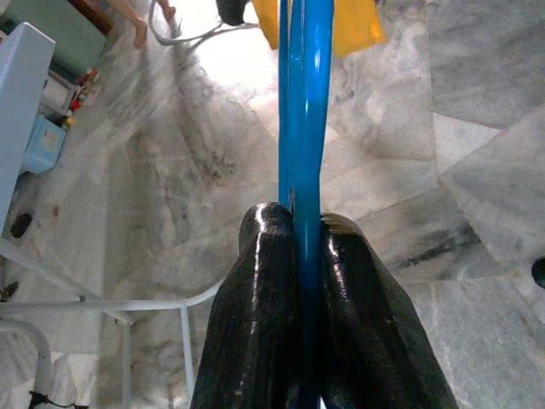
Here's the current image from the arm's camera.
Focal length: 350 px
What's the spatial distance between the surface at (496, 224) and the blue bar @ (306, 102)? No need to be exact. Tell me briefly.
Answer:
802mm
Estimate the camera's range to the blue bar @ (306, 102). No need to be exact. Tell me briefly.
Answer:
Depth: 70mm.
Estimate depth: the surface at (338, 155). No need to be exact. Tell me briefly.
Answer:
Around 1001mm.
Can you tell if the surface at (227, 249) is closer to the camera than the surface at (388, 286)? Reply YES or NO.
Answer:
NO
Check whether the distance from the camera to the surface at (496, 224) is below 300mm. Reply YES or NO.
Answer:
NO
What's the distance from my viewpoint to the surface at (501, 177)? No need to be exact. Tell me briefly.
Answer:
The camera is 760mm from the surface at (501, 177).
